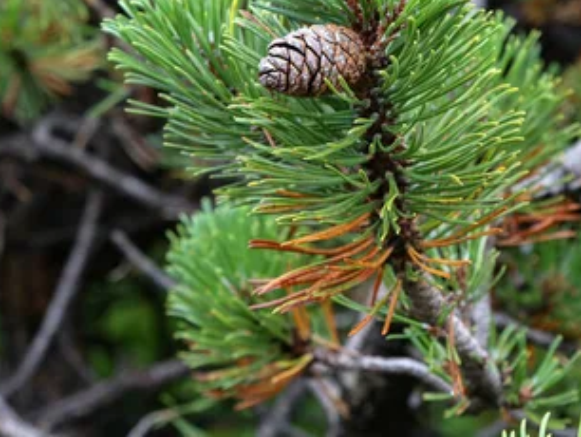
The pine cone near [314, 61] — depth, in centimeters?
roughly 47.7 cm
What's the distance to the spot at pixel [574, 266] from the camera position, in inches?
roughly 27.3 in
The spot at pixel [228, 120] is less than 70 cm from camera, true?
yes
